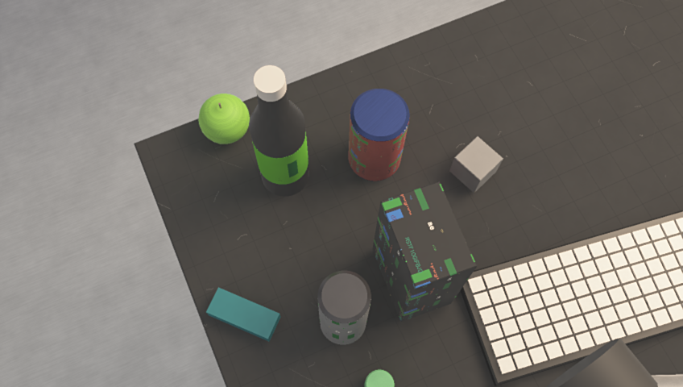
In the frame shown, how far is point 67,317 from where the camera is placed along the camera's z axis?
1.420m

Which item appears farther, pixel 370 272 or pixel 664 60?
pixel 664 60

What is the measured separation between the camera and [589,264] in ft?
2.714

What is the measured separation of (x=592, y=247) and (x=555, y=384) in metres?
0.337

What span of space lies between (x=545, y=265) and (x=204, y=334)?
2.625 ft

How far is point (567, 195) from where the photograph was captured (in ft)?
2.878

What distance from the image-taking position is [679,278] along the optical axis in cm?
82.2

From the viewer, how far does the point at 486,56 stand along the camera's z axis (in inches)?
37.39

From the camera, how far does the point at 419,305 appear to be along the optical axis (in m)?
0.762

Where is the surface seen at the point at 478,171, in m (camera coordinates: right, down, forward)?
(0.164, -0.026, 0.843)

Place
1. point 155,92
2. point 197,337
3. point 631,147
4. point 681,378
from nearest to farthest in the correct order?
point 681,378 < point 631,147 < point 197,337 < point 155,92

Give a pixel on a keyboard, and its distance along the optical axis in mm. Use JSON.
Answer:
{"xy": [578, 297], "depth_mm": 816}

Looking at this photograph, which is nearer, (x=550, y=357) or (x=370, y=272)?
(x=550, y=357)

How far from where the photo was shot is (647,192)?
880 mm

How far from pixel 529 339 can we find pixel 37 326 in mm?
1033

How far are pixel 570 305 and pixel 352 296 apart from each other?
0.280m

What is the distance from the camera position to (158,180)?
2.887ft

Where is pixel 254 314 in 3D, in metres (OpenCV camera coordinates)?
(-0.098, 0.137, 0.801)

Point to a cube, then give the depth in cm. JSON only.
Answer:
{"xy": [475, 164], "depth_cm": 84.6}
